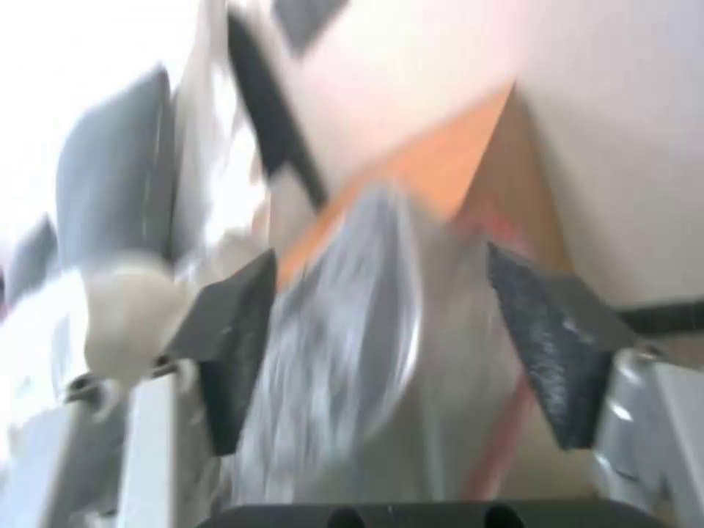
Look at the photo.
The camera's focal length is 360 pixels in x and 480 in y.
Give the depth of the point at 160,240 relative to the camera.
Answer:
53.9 centimeters
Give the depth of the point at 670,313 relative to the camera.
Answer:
63.7 centimeters
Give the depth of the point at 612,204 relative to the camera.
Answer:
60.7 centimeters
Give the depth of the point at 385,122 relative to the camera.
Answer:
74.8 centimeters
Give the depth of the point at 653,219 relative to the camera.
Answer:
58.7 centimeters
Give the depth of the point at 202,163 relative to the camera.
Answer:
56.4 centimeters
